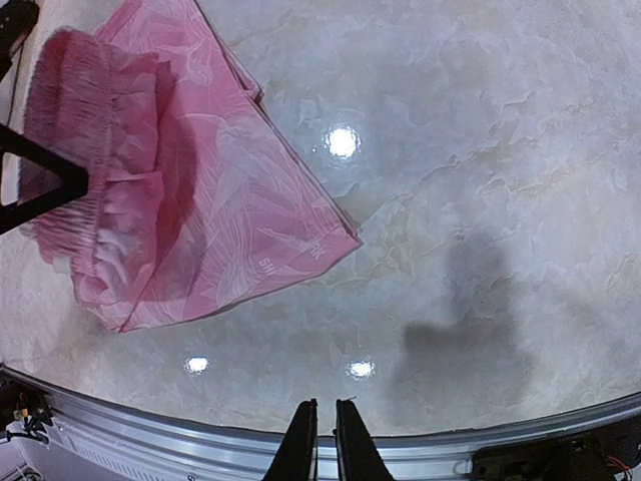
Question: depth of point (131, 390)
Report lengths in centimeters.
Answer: 31.8 cm from the camera.

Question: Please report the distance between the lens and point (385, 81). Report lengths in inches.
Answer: The depth is 8.8 in.

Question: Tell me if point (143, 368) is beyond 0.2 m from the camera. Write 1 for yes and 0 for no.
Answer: 1

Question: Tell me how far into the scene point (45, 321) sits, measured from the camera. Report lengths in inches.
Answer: It's roughly 13.7 in from the lens.

